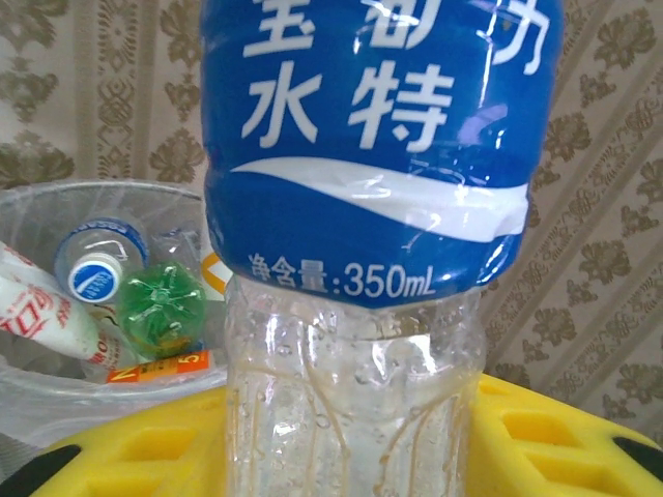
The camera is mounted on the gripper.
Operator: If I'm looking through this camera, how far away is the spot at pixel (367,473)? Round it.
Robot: 0.06 meters
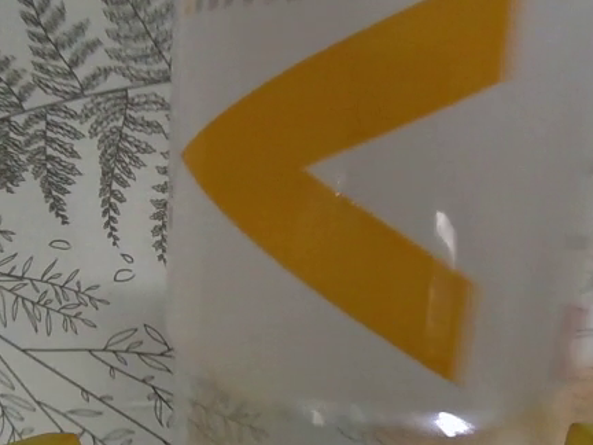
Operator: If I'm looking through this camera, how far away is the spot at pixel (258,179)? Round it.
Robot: 0.12 meters
